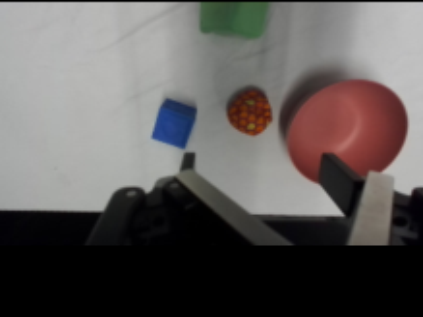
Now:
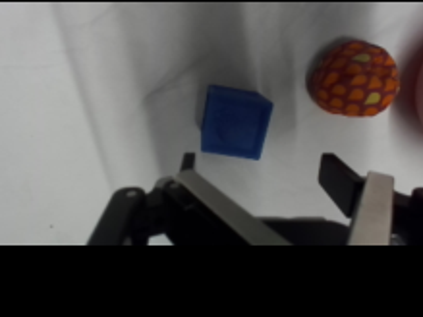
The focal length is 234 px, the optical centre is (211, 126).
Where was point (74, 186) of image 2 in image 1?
[74, 145]
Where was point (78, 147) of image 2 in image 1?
[81, 122]
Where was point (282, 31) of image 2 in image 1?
[215, 75]
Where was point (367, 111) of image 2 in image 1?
[249, 132]
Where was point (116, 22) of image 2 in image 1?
[116, 52]
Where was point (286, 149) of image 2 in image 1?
[211, 146]
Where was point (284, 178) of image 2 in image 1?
[208, 164]
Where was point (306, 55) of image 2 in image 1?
[228, 91]
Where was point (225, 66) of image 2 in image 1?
[178, 89]
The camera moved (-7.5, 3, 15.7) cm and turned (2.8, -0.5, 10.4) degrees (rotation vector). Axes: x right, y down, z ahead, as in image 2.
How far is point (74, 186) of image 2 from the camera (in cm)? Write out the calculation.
Match in image 1: (74, 145)
Lens distortion: small
With the camera's turn undone = (74, 145) rotated by (-2.8, 0.5, -10.4) degrees = (82, 181)
Disparity in x = 82 - 74 = 8 px, too small to triangulate
Depth ≈ 27.7 cm
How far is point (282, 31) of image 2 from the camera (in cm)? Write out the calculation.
Match in image 1: (215, 75)
Lens distortion: small
With the camera's turn undone = (215, 75) rotated by (-2.8, 0.5, -10.4) degrees = (209, 87)
Disparity in x = 209 - 282 = -73 px
Pixels from centre = 209 - 211 = -2 px
Depth = (focal length × move right - pixels from centre × move ahead) / disparity = (234 × (-7.5) - (-2) × 15.7) / (-73) = (-1755 - (-31.4)) / (-73) = -1723.6 / (-73) = 23.6 cm
